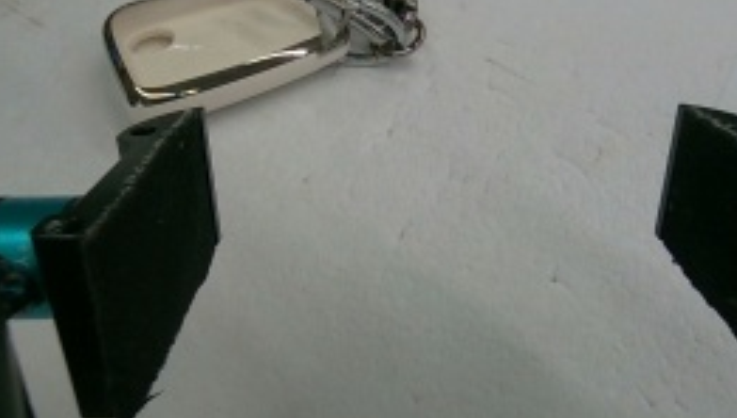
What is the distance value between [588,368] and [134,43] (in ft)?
0.450

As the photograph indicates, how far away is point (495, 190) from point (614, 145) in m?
0.039

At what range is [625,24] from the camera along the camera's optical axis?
0.199m

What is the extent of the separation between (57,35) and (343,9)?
0.088 metres

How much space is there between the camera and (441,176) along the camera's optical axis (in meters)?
0.160

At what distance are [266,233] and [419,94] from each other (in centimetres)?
6.2

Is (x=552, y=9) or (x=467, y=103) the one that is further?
(x=552, y=9)

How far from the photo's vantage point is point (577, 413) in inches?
4.97

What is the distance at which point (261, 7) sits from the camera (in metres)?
0.174

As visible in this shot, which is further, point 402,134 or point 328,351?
point 402,134

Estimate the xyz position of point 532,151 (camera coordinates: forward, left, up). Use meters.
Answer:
(0.166, -0.045, 0.016)

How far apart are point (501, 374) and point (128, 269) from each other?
0.083 metres

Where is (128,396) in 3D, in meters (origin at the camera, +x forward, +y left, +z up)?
(0.077, 0.029, -0.023)

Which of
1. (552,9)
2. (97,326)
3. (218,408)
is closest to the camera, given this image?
(97,326)

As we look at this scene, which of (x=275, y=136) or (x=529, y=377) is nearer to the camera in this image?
(x=529, y=377)

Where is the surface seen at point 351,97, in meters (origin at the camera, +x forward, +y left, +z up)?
(0.175, 0.005, 0.032)

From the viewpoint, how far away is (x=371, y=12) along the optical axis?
169 mm

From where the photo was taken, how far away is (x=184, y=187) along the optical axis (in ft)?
0.313

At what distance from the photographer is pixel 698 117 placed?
0.092 meters

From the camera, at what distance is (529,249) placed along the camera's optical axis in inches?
5.83

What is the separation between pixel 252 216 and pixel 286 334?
32 millimetres

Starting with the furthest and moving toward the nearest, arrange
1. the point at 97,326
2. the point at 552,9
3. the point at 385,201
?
the point at 552,9
the point at 385,201
the point at 97,326

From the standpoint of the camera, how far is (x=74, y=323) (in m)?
0.071
